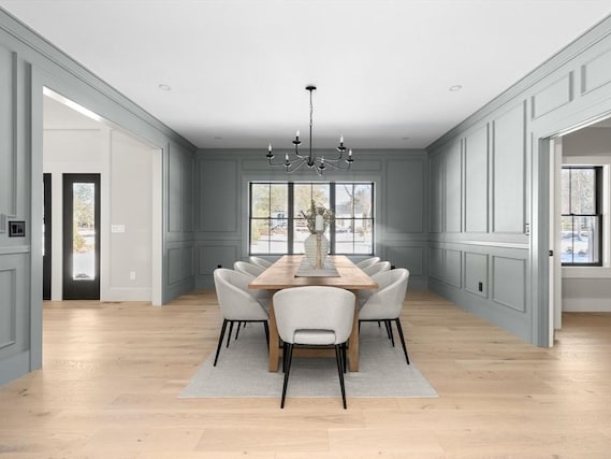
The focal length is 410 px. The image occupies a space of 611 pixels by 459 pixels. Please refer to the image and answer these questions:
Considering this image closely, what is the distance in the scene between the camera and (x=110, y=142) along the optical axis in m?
6.47

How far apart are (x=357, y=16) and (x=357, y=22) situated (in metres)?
0.08

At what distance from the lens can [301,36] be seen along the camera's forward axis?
3.34 metres

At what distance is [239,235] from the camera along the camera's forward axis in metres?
7.90

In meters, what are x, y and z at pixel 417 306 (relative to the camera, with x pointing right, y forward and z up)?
(1.64, 6.02, -1.13)

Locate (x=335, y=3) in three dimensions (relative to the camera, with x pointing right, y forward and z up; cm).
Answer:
(21, 287, 157)

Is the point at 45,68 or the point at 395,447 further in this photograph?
the point at 45,68

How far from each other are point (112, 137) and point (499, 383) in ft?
20.4

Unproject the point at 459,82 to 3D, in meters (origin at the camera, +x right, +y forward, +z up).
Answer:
(1.64, 4.38, 1.57)

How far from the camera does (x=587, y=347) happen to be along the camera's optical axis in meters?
3.95

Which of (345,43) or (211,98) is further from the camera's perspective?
(211,98)

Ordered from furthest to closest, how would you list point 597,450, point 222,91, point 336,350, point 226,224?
1. point 226,224
2. point 222,91
3. point 336,350
4. point 597,450

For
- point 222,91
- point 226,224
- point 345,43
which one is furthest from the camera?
point 226,224

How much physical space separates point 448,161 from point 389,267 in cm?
286

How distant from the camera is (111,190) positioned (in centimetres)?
649

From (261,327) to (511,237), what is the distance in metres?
3.02

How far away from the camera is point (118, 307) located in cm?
594

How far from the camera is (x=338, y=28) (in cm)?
321

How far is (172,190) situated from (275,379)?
14.7ft

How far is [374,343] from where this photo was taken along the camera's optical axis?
13.3ft

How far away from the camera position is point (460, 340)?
166 inches

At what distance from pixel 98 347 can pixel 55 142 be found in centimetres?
396

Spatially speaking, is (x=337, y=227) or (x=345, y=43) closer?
(x=345, y=43)
